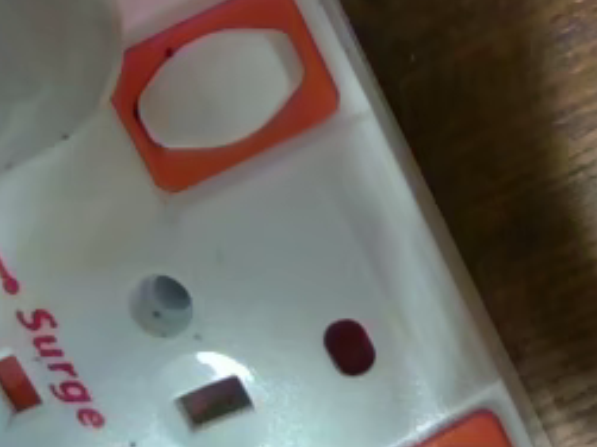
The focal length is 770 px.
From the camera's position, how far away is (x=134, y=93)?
8.0cm

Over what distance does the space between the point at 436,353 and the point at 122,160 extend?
0.133 ft

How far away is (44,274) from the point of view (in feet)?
0.288

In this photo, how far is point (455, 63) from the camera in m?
0.098

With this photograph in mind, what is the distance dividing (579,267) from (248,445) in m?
0.050

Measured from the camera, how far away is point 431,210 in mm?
93

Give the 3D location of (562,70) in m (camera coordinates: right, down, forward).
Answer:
(0.034, -0.020, 0.096)

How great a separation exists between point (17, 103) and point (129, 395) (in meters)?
0.043

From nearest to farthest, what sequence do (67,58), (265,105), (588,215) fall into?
(67,58) < (265,105) < (588,215)

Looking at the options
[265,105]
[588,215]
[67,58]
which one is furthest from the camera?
[588,215]

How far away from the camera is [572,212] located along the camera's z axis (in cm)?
10.1

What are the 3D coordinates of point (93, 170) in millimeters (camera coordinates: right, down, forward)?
(-21, -6, 83)

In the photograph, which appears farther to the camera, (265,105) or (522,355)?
(522,355)

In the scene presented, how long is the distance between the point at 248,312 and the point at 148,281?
11 millimetres

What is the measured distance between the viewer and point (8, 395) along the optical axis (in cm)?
9.4

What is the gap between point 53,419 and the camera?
93mm

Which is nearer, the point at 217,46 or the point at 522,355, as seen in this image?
the point at 217,46

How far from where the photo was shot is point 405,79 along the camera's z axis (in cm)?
9.9

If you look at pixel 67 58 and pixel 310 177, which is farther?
pixel 310 177

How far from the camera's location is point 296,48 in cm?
8.0

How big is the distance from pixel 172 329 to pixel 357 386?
22 millimetres

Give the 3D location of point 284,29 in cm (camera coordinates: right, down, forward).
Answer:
(-0.1, -2.0, 8.0)

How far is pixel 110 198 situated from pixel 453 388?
4.4 centimetres
